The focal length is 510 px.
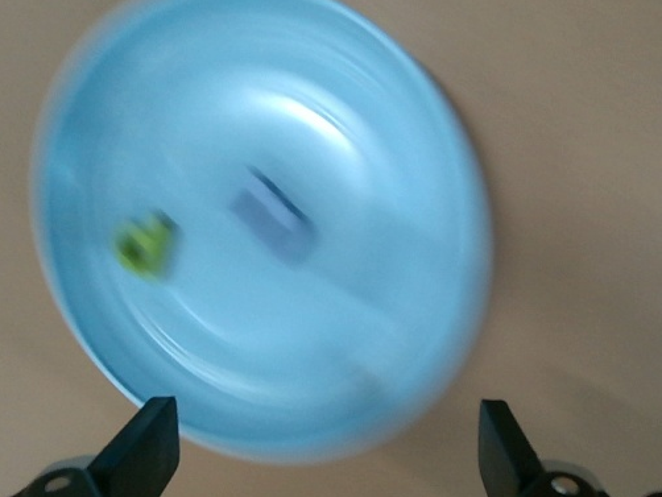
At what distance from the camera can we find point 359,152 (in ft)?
0.687

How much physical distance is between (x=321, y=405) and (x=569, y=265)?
0.122 metres

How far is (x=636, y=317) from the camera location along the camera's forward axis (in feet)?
0.638

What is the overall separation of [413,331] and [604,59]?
127 millimetres

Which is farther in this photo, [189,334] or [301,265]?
[189,334]

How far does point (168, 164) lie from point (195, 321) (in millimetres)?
76

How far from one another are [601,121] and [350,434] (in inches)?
6.32

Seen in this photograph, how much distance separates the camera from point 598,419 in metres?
0.207

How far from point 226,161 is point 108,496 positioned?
5.81 inches

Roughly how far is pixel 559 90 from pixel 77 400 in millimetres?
287

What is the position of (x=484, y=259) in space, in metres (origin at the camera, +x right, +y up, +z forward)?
(0.063, -0.004, 0.207)

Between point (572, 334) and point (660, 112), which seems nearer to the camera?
point (660, 112)

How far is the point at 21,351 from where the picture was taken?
0.295m

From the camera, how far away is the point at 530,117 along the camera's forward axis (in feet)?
0.627

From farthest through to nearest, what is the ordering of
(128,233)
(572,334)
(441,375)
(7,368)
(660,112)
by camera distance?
(7,368) → (128,233) → (441,375) → (572,334) → (660,112)

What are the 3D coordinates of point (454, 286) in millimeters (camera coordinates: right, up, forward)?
(48, -15, 196)

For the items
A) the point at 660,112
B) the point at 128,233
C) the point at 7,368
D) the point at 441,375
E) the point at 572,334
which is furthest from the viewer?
the point at 7,368

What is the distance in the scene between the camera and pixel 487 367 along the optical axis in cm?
21.7

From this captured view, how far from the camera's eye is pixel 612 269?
193 millimetres

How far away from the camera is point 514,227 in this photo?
201 millimetres

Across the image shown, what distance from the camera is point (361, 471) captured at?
0.246 metres

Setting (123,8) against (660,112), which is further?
(123,8)

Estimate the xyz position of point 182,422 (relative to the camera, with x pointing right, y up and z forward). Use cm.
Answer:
(-6.9, -8.1, 24.3)
